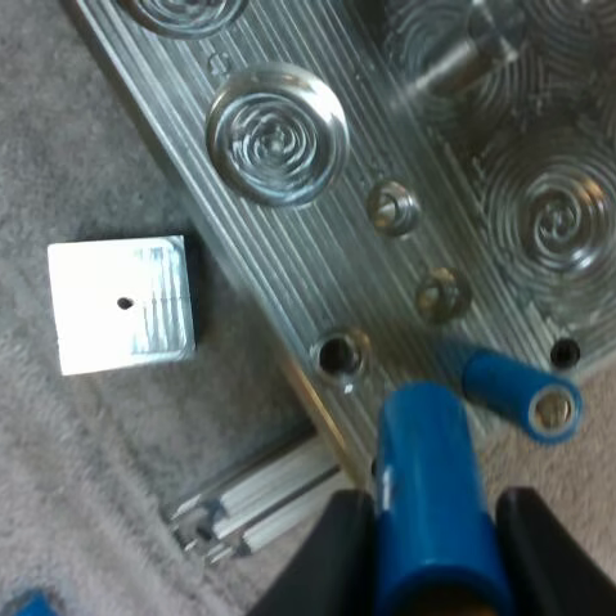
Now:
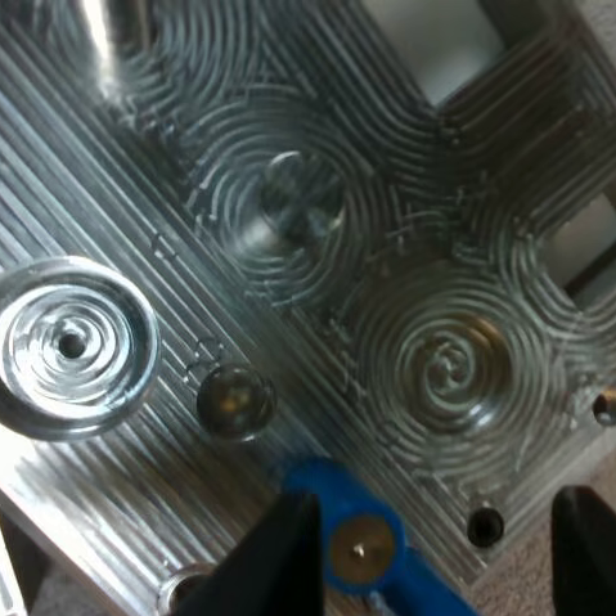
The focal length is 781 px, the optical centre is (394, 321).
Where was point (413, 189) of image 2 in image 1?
[556, 64]
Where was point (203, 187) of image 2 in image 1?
[399, 31]
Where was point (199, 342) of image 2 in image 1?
[377, 155]
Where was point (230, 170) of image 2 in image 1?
[422, 20]
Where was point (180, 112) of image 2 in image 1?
out of view
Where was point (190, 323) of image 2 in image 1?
[373, 138]
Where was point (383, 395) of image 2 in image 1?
[505, 227]
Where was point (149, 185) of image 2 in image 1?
[359, 22]
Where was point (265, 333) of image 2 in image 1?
[424, 158]
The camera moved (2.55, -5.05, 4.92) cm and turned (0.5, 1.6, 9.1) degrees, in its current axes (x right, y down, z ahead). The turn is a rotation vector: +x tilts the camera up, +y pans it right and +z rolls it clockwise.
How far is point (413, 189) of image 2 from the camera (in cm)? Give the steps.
In image 1: (556, 64)
Lens distortion: small
With the camera's turn undone = (556, 64) rotated by (-0.5, -1.6, -9.1) degrees = (491, 52)
Shift in y = 52 - 189 = -137 px
Pixels from centre = 52 - 321 = -269 px
Depth = (focal length × move down - pixels from centre × move ahead) / shift = (781 × (-5.05) - (-269) × 4.92) / (-137) = (-3944.05 - (-1323.48)) / (-137) = -2620.57 / (-137) = 19.1 cm
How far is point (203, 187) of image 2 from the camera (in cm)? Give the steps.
In image 1: (399, 31)
Lens distortion: small
With the camera's turn undone = (399, 31) rotated by (-0.5, -1.6, -9.1) degrees = (332, 43)
Shift in y = 43 - 187 = -144 px
Pixels from centre = 43 - 321 = -278 px
Depth = (focal length × move down - pixels from centre × move ahead) / shift = (781 × (-5.05) - (-278) × 4.92) / (-144) = (-3944.05 - (-1367.76)) / (-144) = -2576.29 / (-144) = 17.9 cm
